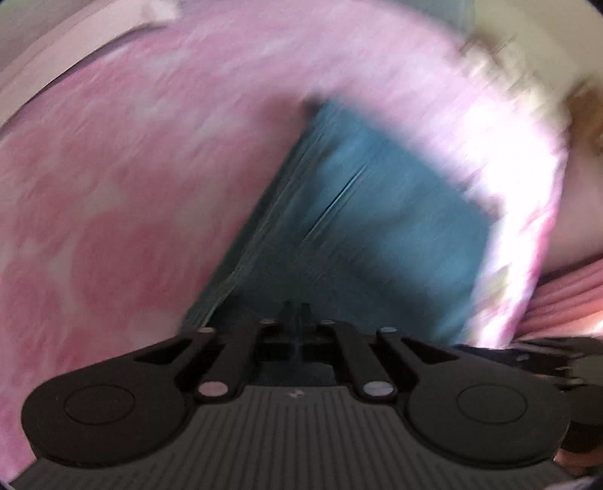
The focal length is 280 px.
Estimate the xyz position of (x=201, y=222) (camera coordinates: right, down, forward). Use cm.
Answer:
(-9.7, -1.9, 27.7)

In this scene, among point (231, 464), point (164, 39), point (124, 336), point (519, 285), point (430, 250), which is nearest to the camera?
point (231, 464)

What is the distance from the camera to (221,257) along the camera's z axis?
26.4 centimetres

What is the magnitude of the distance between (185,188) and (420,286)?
26.7 cm

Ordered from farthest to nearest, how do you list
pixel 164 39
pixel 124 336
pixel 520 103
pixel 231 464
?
pixel 520 103, pixel 164 39, pixel 124 336, pixel 231 464

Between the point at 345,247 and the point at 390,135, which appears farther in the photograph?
the point at 390,135

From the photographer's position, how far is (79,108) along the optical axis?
1.048 feet

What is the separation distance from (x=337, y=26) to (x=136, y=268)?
62.6 centimetres

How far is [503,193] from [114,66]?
720 mm

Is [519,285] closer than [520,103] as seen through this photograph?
Yes

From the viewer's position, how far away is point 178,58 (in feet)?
1.256

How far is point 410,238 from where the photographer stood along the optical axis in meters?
0.273

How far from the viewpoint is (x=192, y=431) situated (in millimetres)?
45

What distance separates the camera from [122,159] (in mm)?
295

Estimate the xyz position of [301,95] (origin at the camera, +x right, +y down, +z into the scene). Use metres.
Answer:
(0.008, -0.215, 0.379)

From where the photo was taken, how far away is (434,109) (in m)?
0.424

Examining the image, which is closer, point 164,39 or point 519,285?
point 519,285

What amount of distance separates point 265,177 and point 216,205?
0.210 ft

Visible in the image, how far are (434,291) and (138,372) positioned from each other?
0.872 ft

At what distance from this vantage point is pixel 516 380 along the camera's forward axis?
51 millimetres

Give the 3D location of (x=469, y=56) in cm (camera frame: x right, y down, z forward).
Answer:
(52.0, -55.2, 59.0)

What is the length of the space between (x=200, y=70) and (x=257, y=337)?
0.440 meters

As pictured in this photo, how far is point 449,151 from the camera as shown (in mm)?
384
